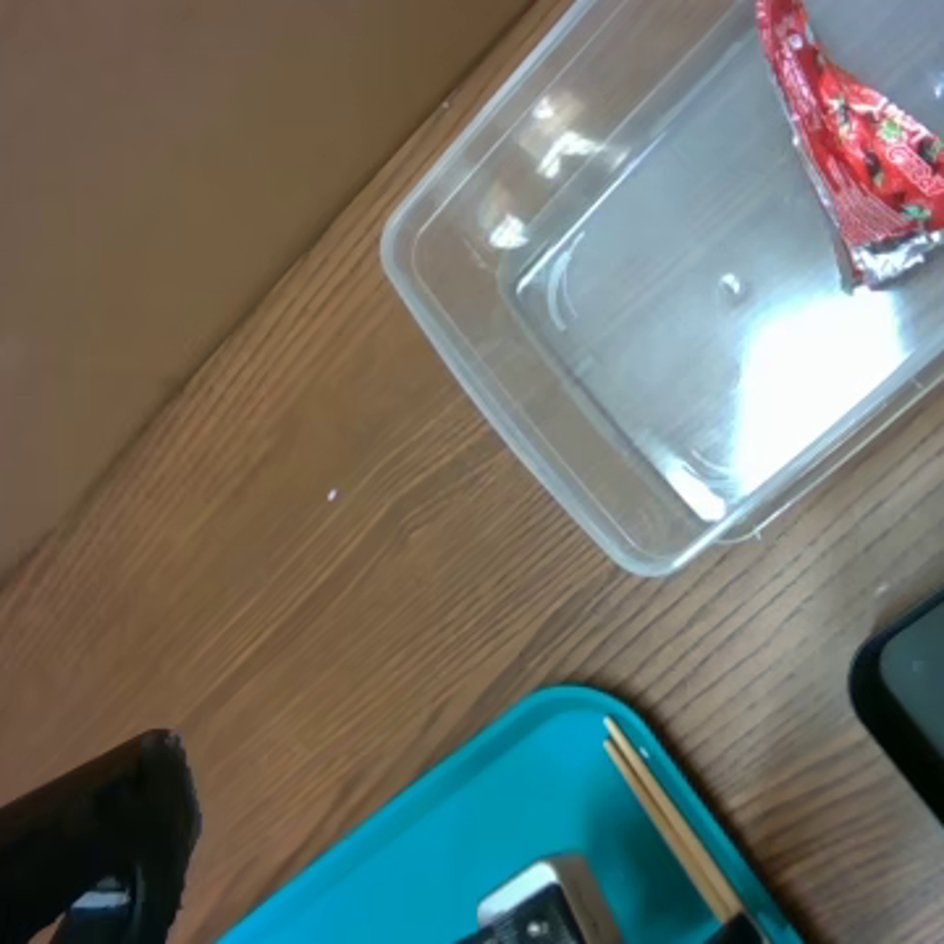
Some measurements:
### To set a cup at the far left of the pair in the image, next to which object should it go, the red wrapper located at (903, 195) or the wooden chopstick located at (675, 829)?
the wooden chopstick

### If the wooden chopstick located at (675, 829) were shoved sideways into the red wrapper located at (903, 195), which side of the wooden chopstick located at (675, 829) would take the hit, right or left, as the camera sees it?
right

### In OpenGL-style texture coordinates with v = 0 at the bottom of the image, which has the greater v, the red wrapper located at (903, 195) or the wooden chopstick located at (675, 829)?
the red wrapper

